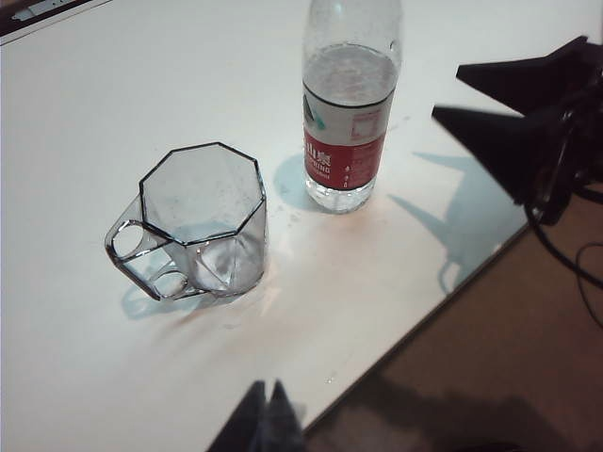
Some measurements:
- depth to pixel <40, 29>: 53cm
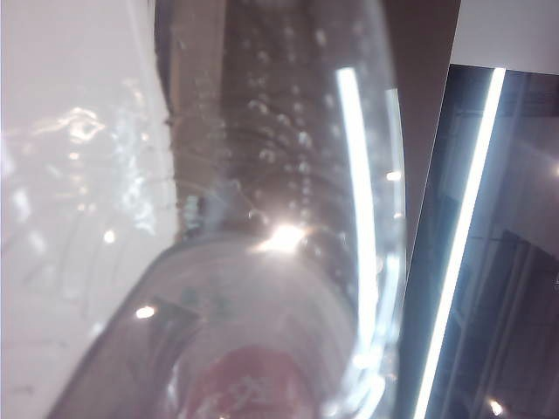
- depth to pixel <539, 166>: 238cm
